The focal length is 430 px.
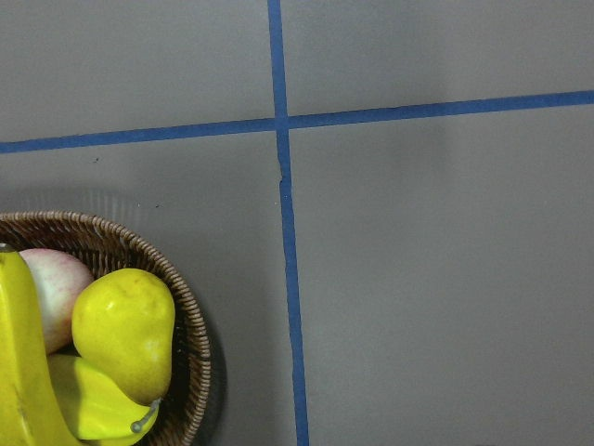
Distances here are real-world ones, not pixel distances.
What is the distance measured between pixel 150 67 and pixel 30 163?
0.434 ft

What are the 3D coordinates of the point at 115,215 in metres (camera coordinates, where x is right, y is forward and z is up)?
(-0.153, 0.359, 0.005)

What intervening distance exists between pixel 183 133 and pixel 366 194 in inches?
6.19

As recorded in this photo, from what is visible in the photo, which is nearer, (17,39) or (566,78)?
(566,78)

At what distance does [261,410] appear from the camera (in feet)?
1.176

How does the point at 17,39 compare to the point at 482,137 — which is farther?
the point at 17,39

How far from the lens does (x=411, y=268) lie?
1.125 feet

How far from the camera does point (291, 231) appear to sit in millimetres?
349

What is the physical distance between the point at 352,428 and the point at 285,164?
22.4cm

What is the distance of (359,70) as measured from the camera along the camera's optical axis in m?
0.337

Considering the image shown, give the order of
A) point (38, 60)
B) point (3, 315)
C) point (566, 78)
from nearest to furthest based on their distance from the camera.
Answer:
point (3, 315) → point (566, 78) → point (38, 60)

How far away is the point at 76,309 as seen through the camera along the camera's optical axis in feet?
0.946

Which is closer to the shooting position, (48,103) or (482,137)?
(482,137)

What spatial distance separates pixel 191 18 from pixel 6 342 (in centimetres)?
26.8

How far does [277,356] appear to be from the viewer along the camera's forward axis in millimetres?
355

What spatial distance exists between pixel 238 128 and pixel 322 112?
0.069 metres

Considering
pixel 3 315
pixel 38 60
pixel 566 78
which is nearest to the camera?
pixel 3 315

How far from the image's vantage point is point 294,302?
0.352 metres

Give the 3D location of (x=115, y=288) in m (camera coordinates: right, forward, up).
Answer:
(-0.123, 0.289, -0.045)

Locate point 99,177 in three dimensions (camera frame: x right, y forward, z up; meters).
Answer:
(-0.166, 0.359, 0.037)

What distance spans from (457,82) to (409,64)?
0.039 meters

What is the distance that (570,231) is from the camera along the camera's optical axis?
33.1 cm

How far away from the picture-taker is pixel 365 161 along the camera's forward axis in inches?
13.42
